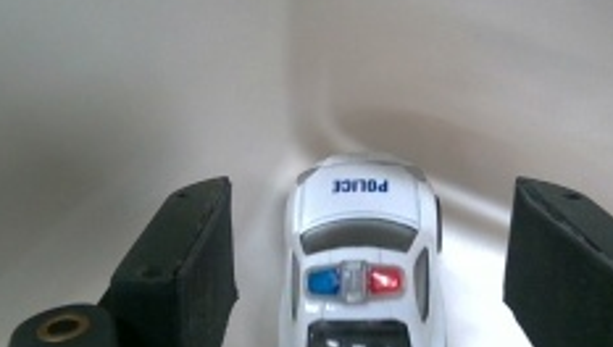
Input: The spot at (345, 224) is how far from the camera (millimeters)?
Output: Approximately 138 mm
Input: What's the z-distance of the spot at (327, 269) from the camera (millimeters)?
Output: Approximately 132 mm
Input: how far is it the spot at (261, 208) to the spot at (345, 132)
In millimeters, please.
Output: Approximately 32 mm
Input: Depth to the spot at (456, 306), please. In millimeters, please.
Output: Approximately 157 mm
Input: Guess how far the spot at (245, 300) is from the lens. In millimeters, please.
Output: Approximately 163 mm
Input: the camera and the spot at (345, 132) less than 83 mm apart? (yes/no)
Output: No
